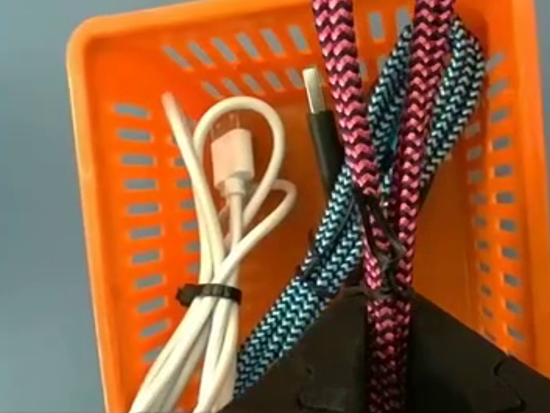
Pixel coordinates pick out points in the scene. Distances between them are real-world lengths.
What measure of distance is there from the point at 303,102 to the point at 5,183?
0.14 m

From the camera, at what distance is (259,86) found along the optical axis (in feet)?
0.54

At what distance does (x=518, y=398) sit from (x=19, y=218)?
0.21 m

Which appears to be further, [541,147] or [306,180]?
[306,180]

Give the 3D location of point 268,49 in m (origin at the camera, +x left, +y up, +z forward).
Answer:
(0.001, 0.044, 0.145)

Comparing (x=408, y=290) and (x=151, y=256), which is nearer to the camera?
(x=408, y=290)

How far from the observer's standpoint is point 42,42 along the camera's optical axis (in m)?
0.22

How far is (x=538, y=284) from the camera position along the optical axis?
110 millimetres

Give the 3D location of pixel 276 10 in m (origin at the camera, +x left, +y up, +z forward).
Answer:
(-0.001, 0.049, 0.128)

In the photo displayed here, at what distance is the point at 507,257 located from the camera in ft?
0.42

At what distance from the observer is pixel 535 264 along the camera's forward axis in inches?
4.34

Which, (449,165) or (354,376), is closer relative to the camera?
(354,376)

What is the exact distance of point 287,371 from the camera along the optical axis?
0.07 m

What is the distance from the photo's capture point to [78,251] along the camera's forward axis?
217 millimetres

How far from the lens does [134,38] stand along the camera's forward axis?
0.14 metres

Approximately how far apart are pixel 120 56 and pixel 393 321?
103mm

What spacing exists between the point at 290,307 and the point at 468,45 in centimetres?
8.4

